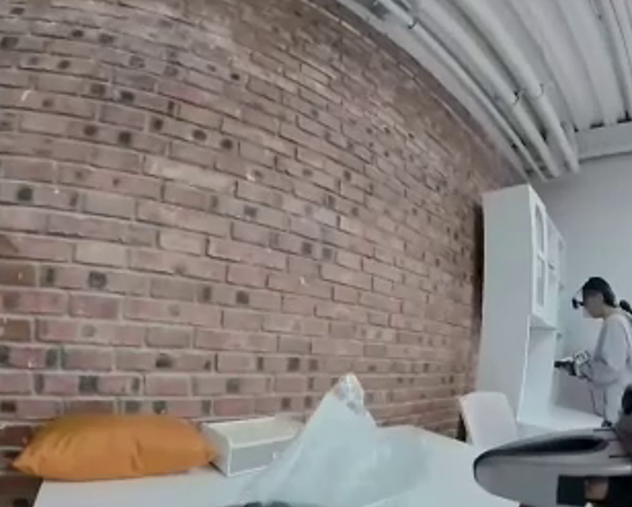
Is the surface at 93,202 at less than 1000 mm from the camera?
Yes
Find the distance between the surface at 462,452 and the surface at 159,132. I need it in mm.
1286 mm
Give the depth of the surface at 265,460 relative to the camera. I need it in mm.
580 mm
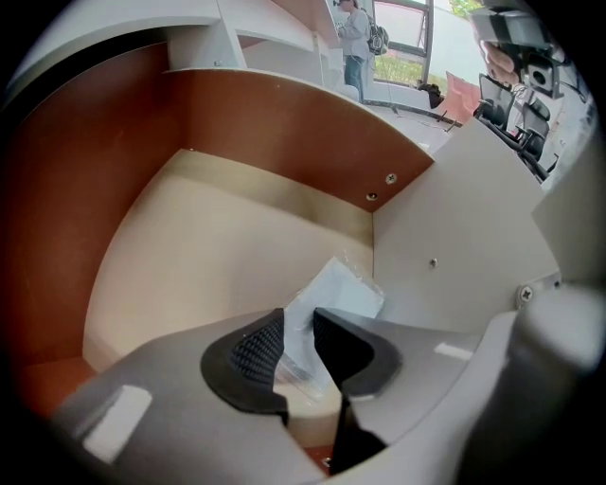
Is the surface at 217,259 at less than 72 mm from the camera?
No
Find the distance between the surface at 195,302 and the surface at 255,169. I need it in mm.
150 mm
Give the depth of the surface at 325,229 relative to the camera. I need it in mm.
150 mm
